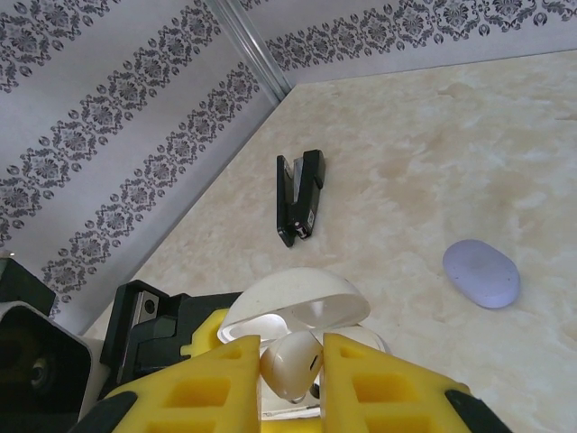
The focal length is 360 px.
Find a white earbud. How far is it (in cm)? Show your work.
Position in the image: (293, 361)
Opposite edges: (271, 388), (315, 337)
Apparent size = √((315 − 271)² + (388 − 337)²) = 67 px
Actual size ≈ 1.6 cm
Distance = focal length × actual size / apparent size = 360 × 1.6 / 67 = 8.6 cm
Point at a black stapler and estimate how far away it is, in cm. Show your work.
Position in the image: (300, 196)
Opposite edges: (276, 198), (319, 198)
Apparent size = 319 − 276 = 43 px
Actual size ≈ 5.6 cm
Distance = focal length × actual size / apparent size = 360 × 5.6 / 43 = 46.9 cm
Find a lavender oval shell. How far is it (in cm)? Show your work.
Position in the image: (480, 272)
Opposite edges: (466, 295), (499, 251)
Apparent size = √((499 − 466)² + (295 − 251)²) = 55 px
Actual size ≈ 4.3 cm
Distance = focal length × actual size / apparent size = 360 × 4.3 / 55 = 28.1 cm
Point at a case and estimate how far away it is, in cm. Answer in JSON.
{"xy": [297, 302], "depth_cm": 10.2}
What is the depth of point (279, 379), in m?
0.086
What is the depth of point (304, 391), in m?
0.088
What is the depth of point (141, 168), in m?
0.631
